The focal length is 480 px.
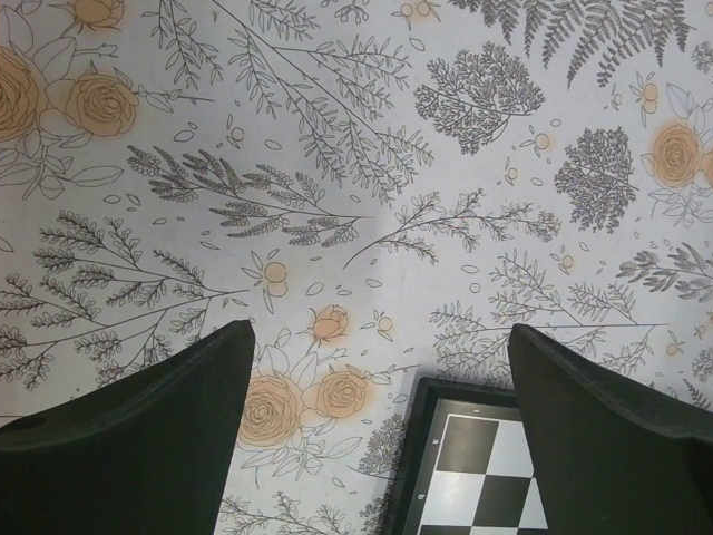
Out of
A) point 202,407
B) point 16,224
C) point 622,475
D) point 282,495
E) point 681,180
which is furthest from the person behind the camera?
point 681,180

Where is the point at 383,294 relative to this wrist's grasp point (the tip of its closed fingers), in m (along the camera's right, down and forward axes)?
(0.006, -0.006, 0.105)

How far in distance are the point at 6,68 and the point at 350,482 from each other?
25.0 centimetres

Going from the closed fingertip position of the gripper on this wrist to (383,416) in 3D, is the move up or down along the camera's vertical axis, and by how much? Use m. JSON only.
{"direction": "down", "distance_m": 0.061}

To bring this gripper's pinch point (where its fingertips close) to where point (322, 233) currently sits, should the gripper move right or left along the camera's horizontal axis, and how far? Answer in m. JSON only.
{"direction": "left", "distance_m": 0.025}

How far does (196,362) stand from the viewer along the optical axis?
107 mm

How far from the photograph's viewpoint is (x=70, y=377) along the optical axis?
0.224m

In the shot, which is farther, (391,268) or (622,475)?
(391,268)

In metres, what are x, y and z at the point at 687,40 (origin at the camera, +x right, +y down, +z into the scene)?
(0.202, -0.139, 0.277)

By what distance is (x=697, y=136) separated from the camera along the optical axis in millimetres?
287

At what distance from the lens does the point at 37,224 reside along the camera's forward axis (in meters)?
0.214

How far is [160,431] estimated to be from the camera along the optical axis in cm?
8.9

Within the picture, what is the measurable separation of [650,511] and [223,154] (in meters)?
0.210

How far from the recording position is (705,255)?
0.988 ft

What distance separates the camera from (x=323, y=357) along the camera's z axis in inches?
9.86

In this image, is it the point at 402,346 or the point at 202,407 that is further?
the point at 402,346

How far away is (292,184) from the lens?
235 mm

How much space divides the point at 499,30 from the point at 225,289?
19.5 centimetres

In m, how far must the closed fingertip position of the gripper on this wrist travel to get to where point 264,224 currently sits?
0.109

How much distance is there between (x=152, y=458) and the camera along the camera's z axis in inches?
3.37

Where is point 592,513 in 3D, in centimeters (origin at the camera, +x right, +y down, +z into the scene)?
(4.5, 4.7, 8.7)

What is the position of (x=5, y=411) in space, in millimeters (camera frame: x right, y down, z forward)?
(-155, 64, 220)

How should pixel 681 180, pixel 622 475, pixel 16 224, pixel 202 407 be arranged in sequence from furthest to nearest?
pixel 681 180
pixel 16 224
pixel 202 407
pixel 622 475

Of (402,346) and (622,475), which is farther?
(402,346)

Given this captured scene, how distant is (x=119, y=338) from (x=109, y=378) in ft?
0.064

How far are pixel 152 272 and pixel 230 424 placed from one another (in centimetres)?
12.2

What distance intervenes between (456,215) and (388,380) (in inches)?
3.81
